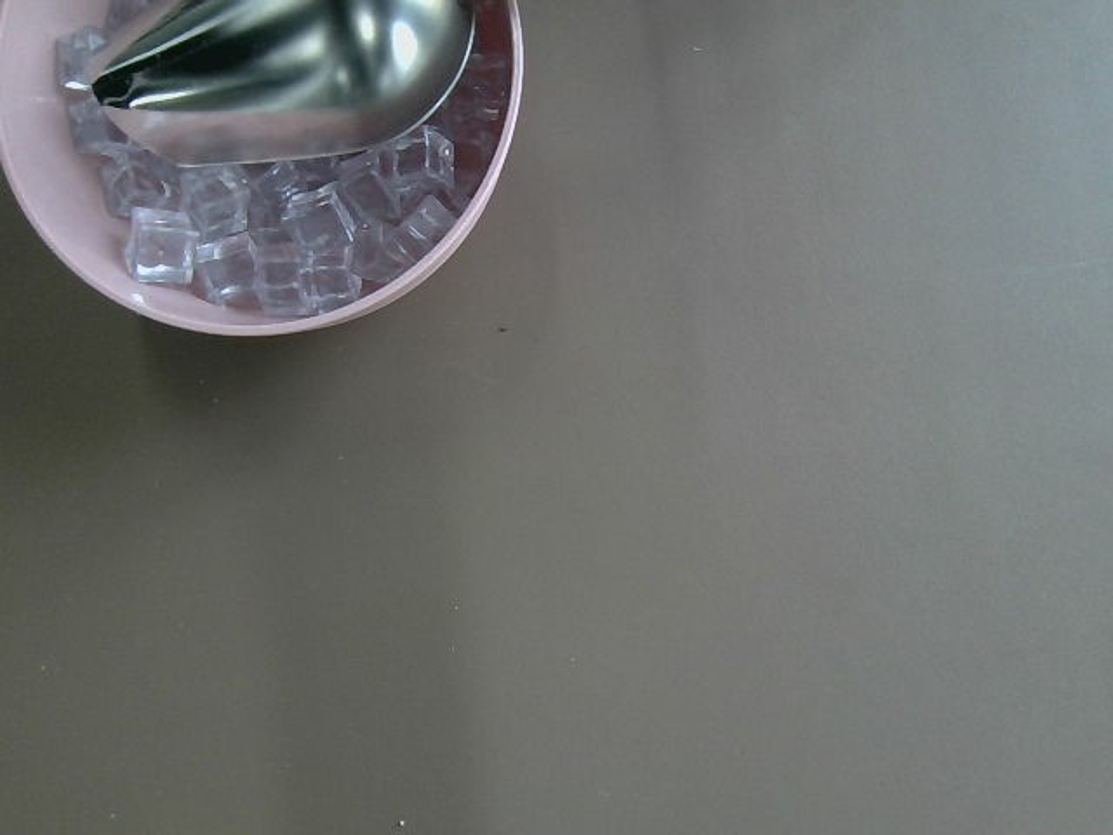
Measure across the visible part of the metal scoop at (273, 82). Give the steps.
True size ≈ 14.1 cm
Edge pixels: (94, 82), (454, 82)
Size in the image = 454 - 94 = 360 px
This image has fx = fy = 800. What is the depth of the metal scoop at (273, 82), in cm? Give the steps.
Depth = focal length × true size / size in the image = 800 × 14.1 / 360 = 31.3 cm
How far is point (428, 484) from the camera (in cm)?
38.0
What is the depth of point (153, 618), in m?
0.382
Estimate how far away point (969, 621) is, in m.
0.370
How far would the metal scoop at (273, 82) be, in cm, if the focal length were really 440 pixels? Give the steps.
Depth = focal length × true size / size in the image = 440 × 14.1 / 360 = 17.2 cm
